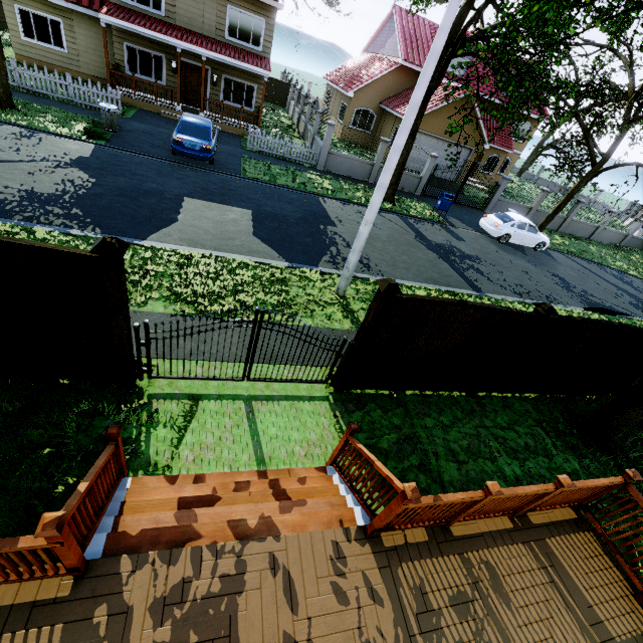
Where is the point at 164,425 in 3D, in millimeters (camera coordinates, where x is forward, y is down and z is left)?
(4883, 1579, 2388)

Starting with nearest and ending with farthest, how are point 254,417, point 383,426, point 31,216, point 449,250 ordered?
point 254,417 → point 383,426 → point 31,216 → point 449,250

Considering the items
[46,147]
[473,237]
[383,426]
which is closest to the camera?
[383,426]

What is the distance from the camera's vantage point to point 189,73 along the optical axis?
18.4m

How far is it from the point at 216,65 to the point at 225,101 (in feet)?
5.69

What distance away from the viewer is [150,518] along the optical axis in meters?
3.45

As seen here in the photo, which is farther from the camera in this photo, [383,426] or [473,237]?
[473,237]

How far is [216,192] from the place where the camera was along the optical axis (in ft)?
40.8

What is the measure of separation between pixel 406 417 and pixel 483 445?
5.32ft

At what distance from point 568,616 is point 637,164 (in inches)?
1057

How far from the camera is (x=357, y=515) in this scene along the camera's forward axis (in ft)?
12.9

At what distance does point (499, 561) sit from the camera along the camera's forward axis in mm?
3967

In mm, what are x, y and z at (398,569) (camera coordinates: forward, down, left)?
(3586, 2762, -857)

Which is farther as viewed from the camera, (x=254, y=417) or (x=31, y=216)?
(x=31, y=216)

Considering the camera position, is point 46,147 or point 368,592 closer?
point 368,592

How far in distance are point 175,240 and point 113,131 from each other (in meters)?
9.03

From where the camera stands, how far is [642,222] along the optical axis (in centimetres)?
2631

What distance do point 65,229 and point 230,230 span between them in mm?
4258

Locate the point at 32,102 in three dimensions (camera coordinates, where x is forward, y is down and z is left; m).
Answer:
(13.69, -9.30, 12.30)

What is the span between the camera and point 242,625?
9.50 feet

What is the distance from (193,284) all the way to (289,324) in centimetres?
249

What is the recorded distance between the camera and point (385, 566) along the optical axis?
3572mm

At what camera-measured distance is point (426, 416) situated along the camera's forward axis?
6547 millimetres
